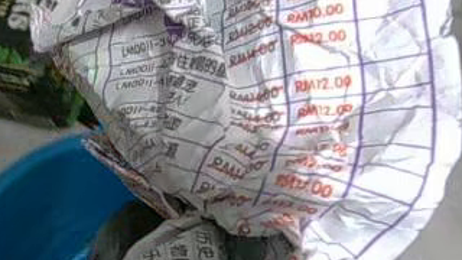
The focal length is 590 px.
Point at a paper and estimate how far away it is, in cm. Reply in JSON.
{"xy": [262, 55], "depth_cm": 6.7}
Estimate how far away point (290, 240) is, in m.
0.064
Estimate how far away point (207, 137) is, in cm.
7.0
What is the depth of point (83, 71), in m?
0.084
